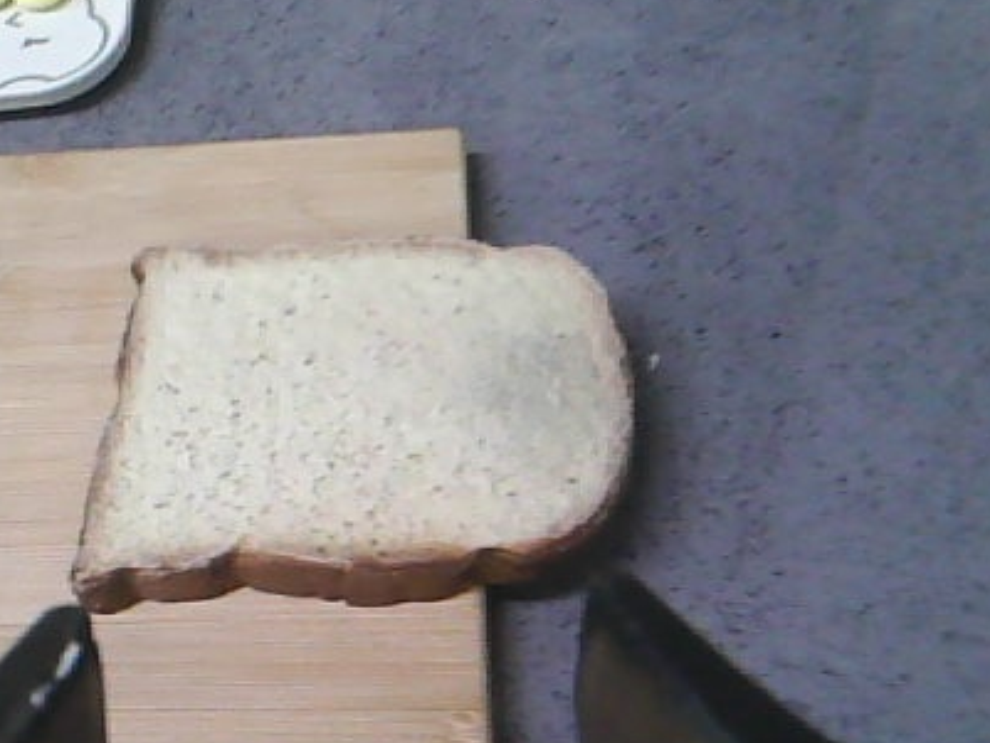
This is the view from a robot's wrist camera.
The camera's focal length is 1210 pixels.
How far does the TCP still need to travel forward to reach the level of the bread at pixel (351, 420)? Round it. 19 cm
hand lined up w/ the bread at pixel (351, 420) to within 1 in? no
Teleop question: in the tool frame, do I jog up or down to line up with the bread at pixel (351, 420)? down
